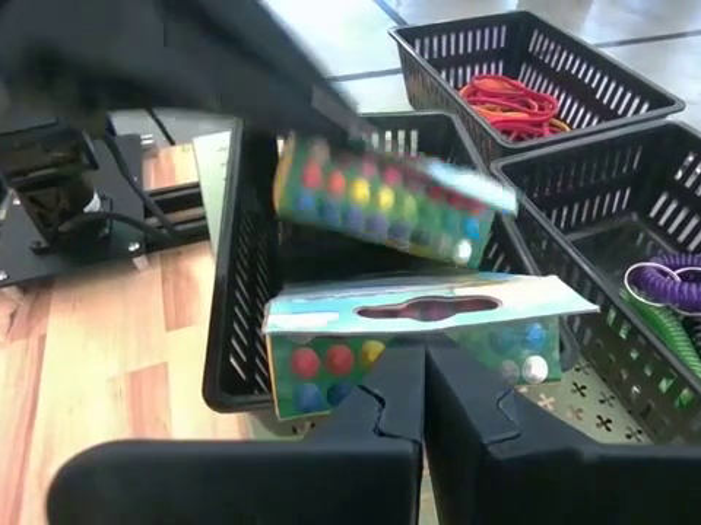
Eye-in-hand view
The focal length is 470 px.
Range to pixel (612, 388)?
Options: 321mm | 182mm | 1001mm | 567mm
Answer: 182mm
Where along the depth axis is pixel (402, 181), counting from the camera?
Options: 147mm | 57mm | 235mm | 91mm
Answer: 147mm
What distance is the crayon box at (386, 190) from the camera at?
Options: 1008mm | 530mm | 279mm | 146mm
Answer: 146mm
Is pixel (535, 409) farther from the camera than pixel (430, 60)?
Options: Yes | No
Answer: No
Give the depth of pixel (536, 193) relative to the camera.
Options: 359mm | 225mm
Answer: 225mm
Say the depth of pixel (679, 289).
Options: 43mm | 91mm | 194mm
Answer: 194mm
